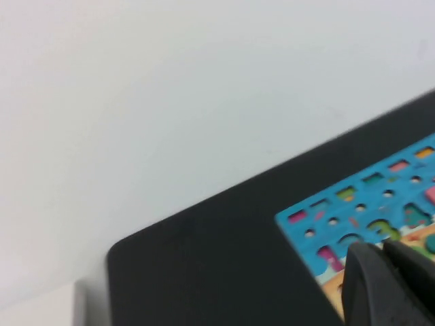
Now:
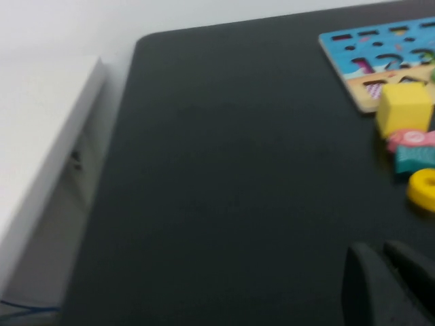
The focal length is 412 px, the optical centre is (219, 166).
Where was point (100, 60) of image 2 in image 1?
[76, 283]
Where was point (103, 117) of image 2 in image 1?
[94, 324]
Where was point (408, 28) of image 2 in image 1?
[354, 189]
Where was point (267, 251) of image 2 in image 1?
out of view
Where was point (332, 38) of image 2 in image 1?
[288, 218]
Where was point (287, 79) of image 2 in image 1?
[265, 295]
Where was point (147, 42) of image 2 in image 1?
[117, 260]
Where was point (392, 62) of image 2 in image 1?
hidden
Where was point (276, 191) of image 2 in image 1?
out of view
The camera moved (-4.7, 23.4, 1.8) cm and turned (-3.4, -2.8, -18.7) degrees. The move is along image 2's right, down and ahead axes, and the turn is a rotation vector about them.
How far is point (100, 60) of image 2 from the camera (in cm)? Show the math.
Match in image 1: (76, 283)
Lens distortion: small
Without the rotation = (76, 283) rotated by (3.4, 2.8, 18.7) degrees = (74, 209)
Shift in y = 209 − 60 = 149 px
Pixels from centre = 209 − 166 = 43 px
Depth = (focal length × move down − pixels from centre × move ahead) ÷ shift = (412 × 23.4 − 43 × 1.8) ÷ 149 = (9640.8 − 77.4) ÷ 149 = 9563.4 ÷ 149 = 64.2 cm
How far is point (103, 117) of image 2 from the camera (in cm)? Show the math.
Match in image 1: (94, 324)
Lens distortion: small
Without the rotation = (94, 324) rotated by (3.4, 2.8, 18.7) degrees = (79, 252)
Shift in y = 252 − 117 = 135 px
Pixels from centre = 252 − 166 = 86 px
Depth = (focal length × move down − pixels from centre × move ahead) ÷ shift = (412 × 23.4 − 86 × 1.8) ÷ 135 = (9640.8 − 154.8) ÷ 135 = 9486 ÷ 135 = 70.3 cm
